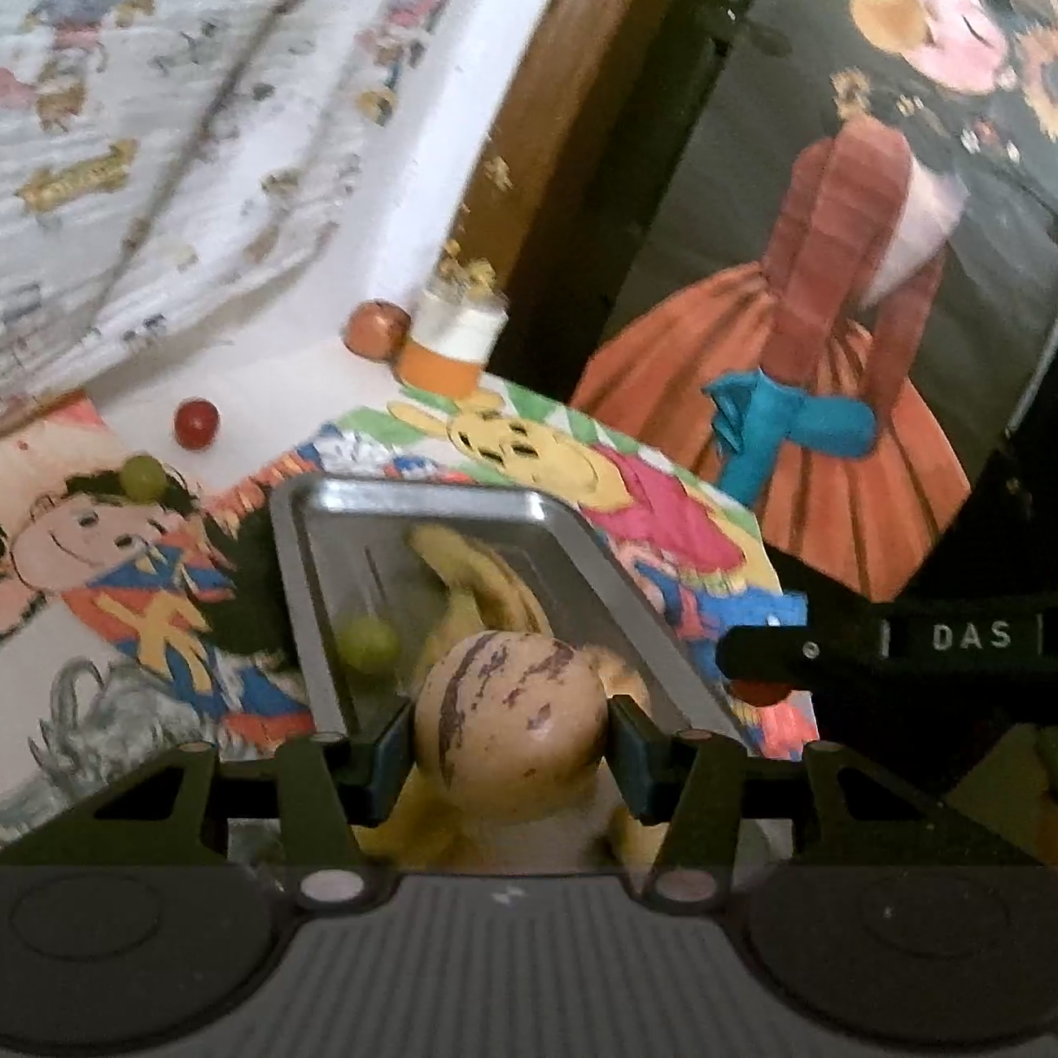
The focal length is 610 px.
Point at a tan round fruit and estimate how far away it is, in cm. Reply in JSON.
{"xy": [510, 718], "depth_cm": 12.3}
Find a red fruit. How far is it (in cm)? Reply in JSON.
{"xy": [198, 417], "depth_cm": 33.0}
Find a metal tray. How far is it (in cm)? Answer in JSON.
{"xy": [347, 560], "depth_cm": 30.8}
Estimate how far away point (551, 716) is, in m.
0.125
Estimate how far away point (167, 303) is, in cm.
31.3
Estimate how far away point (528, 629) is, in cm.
27.2
